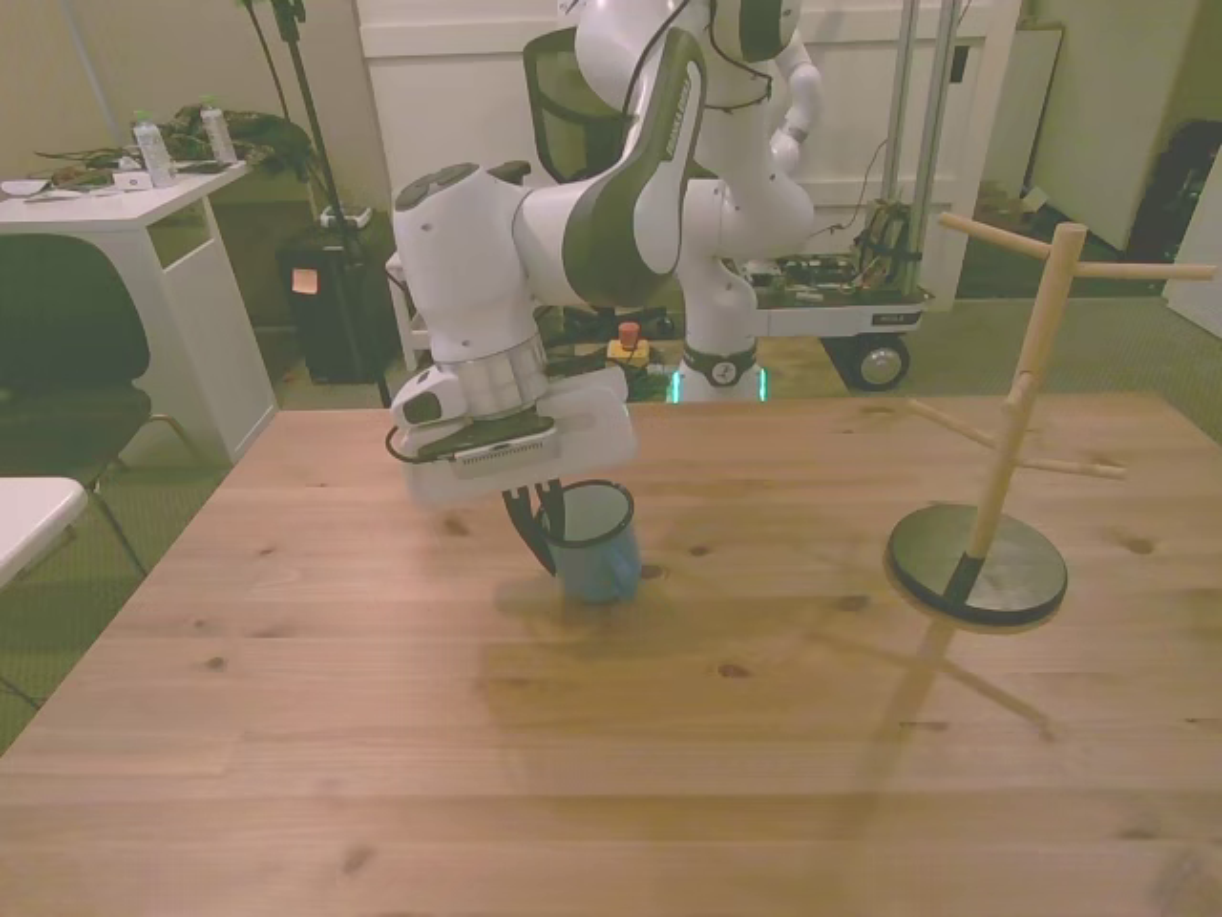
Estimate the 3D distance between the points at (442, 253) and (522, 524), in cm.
24.7
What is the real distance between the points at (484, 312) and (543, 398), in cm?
8.9
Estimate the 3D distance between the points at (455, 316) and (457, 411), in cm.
7.7
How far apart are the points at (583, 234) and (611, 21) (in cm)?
23.5
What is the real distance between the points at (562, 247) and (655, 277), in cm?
7.4
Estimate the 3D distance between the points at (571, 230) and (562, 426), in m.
0.159
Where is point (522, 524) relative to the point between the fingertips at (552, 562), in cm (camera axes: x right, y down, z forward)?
-2.5, -3.8, -3.1
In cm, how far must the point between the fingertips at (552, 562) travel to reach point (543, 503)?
6.9
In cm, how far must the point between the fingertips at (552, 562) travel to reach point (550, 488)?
8.4
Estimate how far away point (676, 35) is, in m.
0.618
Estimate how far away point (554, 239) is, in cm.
56.7
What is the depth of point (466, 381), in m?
0.579
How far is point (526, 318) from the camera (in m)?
0.588
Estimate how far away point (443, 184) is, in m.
0.530
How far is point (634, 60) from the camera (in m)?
0.621
